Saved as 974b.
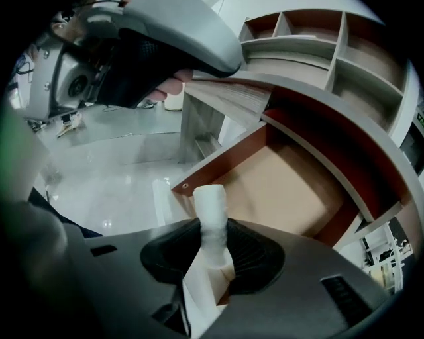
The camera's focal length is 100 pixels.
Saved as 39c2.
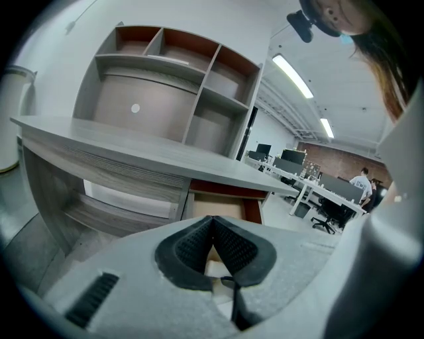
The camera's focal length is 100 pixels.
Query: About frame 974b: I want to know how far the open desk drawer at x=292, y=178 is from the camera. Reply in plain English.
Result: The distance between the lens and the open desk drawer at x=292, y=178 is 5.6 in.
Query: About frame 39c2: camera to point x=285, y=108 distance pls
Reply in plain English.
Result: Point x=285, y=108 appears at a camera distance of 102.8 in.
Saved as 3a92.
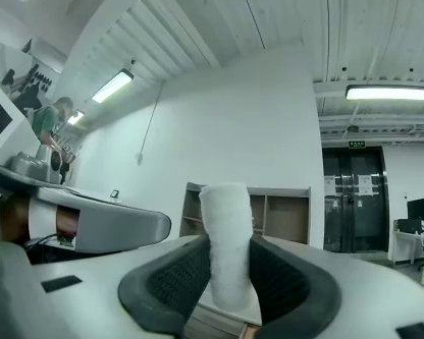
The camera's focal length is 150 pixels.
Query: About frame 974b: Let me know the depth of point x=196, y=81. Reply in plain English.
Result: Relative to the camera, point x=196, y=81 sits at a depth of 13.8 in.
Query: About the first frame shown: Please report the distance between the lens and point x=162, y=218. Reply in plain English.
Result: The z-distance from the camera to point x=162, y=218 is 4.2 in.
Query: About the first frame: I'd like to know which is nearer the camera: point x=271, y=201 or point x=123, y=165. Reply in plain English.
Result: Weighing point x=271, y=201 against point x=123, y=165 for camera distance, the nearer is point x=271, y=201.
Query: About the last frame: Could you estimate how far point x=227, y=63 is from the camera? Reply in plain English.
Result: From where the picture was taken, point x=227, y=63 is about 62.0 in away.
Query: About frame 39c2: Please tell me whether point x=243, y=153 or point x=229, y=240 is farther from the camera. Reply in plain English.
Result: Between point x=243, y=153 and point x=229, y=240, the one lying at greater depth is point x=243, y=153.
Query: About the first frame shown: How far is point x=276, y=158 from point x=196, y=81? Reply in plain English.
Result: A string stretched from point x=276, y=158 to point x=196, y=81 would measure 17.7 in.
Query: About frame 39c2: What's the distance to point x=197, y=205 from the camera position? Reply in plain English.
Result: The camera sees point x=197, y=205 at a depth of 9.1 in.
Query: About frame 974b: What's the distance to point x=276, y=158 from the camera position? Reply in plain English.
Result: Point x=276, y=158 sits 6.5 in from the camera.
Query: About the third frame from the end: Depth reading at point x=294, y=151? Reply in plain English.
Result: The distance from the camera to point x=294, y=151 is 6.2 in.
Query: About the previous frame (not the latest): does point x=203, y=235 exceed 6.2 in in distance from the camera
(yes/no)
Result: No
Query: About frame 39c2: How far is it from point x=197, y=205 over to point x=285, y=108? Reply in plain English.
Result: The 3D distance between point x=197, y=205 and point x=285, y=108 comes to 157.2 in.
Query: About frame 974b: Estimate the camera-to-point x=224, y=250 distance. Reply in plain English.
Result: Point x=224, y=250 appears at a camera distance of 3.8 in.
